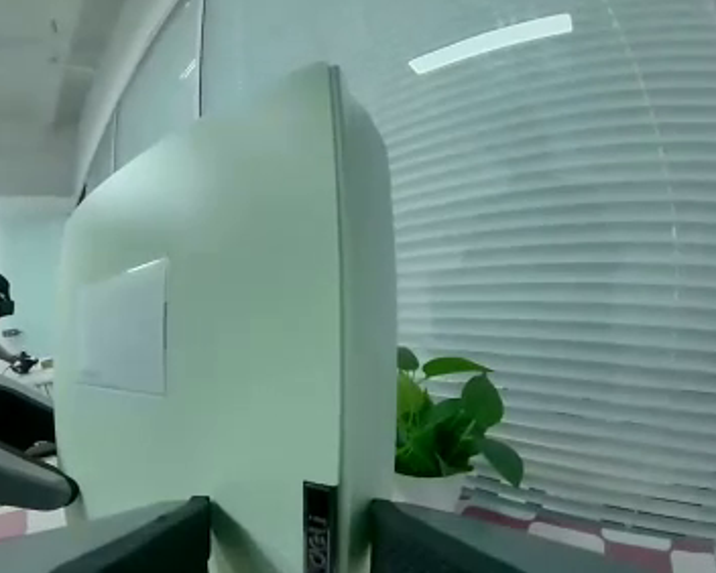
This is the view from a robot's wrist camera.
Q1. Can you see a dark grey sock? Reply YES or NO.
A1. NO

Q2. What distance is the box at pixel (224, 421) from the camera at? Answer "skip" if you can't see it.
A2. 8.5 cm

